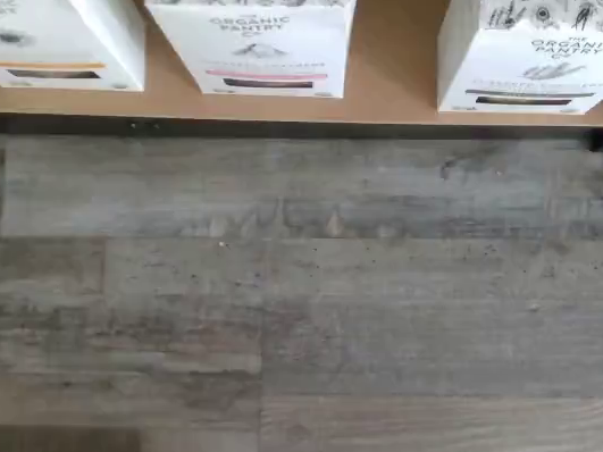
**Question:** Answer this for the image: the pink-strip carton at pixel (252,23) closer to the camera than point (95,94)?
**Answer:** Yes

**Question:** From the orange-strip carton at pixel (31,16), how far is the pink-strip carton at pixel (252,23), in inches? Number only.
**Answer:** 5.7

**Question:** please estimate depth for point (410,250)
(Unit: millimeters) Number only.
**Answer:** 637

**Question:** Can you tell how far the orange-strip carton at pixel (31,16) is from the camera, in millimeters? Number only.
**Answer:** 449

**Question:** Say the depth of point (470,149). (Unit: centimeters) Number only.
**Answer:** 64.8

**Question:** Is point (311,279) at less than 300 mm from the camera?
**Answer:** No

